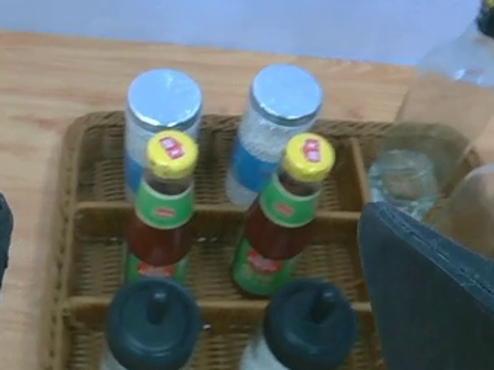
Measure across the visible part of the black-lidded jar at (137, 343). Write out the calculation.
Physical size ≈ 5.6 cm
Endpoints: (105, 332), (188, 360)
Apparent size = √((188 - 105)² + (360 - 332)²) = 88 px
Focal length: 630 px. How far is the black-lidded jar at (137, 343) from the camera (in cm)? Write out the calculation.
Distance from the camera = focal length × physical size / apparent size = 630 × 5.6 / 88 = 40.1 cm
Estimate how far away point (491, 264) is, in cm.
10.6
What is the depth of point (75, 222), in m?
0.53
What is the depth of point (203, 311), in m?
0.49
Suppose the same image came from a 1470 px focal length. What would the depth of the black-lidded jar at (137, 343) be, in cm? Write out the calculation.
Distance from the camera = focal length × physical size / apparent size = 1470 × 5.6 / 88 = 93.5 cm
